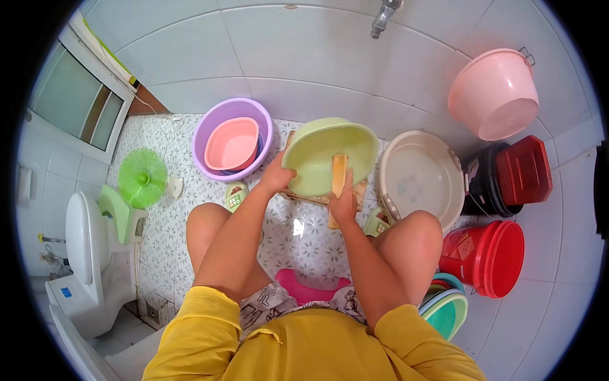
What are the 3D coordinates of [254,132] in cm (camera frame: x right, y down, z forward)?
(-23.1, -22.3, 70.5)

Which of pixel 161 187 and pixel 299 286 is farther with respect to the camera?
pixel 161 187

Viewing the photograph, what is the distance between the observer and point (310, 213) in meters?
0.813

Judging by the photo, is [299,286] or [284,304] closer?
[284,304]

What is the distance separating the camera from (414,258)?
1.050 ft

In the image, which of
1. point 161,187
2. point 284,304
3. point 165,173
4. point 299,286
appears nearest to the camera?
point 284,304

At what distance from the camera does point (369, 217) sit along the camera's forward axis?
2.655ft

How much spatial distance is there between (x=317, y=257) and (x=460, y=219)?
0.810 m

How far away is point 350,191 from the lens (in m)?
0.478

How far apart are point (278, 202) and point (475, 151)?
0.932 m

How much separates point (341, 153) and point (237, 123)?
0.428 meters

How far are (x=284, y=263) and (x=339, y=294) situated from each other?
376mm

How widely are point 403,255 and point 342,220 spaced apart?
0.517ft

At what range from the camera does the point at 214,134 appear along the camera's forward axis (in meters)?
0.687

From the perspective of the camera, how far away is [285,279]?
0.685m

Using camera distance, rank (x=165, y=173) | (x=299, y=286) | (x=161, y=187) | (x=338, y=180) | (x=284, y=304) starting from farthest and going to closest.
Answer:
(x=165, y=173)
(x=161, y=187)
(x=299, y=286)
(x=338, y=180)
(x=284, y=304)

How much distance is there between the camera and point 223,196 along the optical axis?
0.815m

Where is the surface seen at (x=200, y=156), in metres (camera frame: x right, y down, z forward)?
(-0.460, -0.138, 0.685)

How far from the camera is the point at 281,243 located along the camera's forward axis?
31.12 inches

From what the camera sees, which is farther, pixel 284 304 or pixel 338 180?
pixel 338 180

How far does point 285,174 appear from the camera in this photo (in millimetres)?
407

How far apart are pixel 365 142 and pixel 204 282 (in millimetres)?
451

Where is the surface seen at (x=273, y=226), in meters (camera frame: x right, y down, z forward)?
(-0.167, 0.149, 0.792)
